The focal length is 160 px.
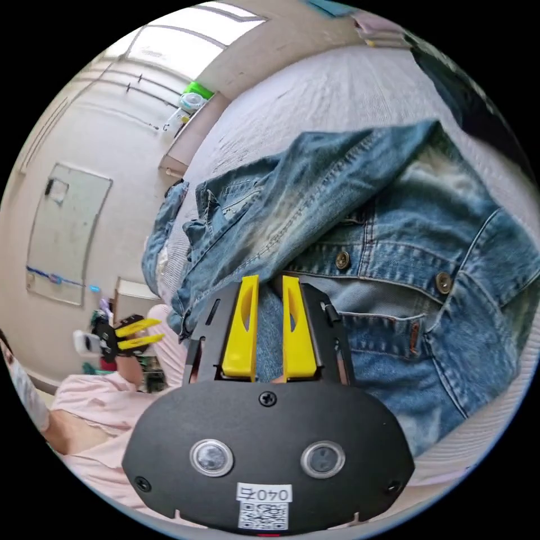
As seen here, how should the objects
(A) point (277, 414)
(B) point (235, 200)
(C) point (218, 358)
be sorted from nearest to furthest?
(A) point (277, 414)
(C) point (218, 358)
(B) point (235, 200)

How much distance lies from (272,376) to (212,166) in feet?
2.760

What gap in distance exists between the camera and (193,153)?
3.737ft

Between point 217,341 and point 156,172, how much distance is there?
201.1 cm

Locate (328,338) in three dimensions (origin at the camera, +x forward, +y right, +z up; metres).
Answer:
(0.071, 0.028, -0.030)

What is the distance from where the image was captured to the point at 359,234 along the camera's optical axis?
164 mm

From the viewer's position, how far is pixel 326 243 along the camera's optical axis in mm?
192

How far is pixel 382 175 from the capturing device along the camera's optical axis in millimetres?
138

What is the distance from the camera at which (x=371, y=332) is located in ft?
0.432

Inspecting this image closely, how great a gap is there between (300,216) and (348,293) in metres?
0.117

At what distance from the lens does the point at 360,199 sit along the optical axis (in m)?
0.156

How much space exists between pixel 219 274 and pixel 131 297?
4.217 feet

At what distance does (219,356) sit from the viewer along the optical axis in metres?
0.063

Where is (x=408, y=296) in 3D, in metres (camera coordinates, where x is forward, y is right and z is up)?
(0.114, 0.128, -0.018)

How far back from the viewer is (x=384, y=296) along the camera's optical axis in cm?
12.9

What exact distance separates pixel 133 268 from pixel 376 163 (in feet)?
6.411

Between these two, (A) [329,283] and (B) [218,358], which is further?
(A) [329,283]

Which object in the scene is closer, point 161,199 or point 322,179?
point 322,179

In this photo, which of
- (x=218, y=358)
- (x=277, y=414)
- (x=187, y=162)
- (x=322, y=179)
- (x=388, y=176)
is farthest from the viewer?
(x=187, y=162)

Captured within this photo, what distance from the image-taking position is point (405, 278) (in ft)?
0.376

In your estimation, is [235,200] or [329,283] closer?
[329,283]

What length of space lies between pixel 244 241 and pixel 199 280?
135mm

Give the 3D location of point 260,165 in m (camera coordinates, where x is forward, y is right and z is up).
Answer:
(0.319, -0.024, 0.266)
